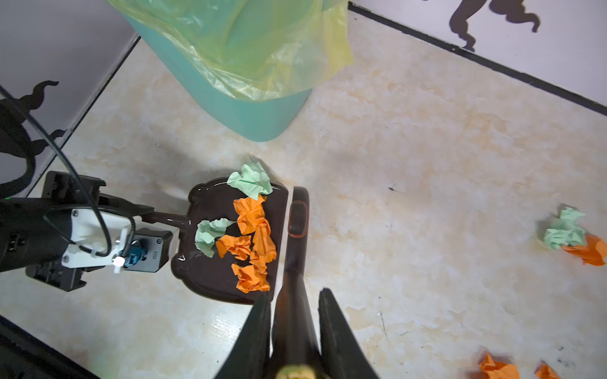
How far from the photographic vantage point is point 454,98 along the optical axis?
15.50 inches

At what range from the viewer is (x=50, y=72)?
368 millimetres

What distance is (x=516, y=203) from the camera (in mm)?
352

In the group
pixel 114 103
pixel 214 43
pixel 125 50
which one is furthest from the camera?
pixel 125 50

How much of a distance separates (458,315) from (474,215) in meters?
0.146

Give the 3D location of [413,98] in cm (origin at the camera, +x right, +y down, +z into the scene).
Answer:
(22.1, -14.1, 39.3)

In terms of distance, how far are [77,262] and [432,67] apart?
22.93 inches

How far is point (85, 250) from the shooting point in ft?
0.666

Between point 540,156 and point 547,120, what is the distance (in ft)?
0.230

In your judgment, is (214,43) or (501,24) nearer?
(214,43)

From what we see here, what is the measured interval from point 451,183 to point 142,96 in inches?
22.09

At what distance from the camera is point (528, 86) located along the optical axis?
15.78 inches

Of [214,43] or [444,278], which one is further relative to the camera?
[444,278]

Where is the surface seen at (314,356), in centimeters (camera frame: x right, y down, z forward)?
(0.6, 4.7, 6.1)

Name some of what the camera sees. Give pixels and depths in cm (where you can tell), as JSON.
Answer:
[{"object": "dustpan", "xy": [210, 203], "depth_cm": 33.1}, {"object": "orange paper scraps", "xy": [264, 243], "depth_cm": 31.3}, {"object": "brush", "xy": [297, 217]}, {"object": "table", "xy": [426, 164], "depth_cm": 36.5}]

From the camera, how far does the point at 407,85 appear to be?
1.307 feet

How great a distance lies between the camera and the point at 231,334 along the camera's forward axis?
0.307 metres

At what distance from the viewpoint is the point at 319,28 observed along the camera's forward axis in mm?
175
